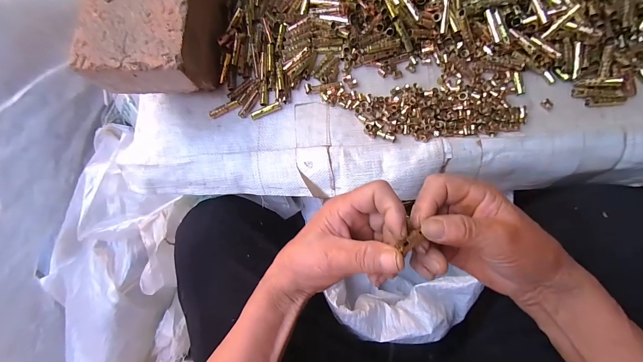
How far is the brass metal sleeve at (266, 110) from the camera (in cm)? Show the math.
Opposite edges: (250, 117), (282, 103)
Physical span ≈ 4.3 cm
Apparent span = √((282 - 250)² + (117 - 103)²) = 35 px
Focal length ≈ 280 px
Distance = focal length · physical span / apparent span = 280 · 4.3 / 35 = 34.4 cm
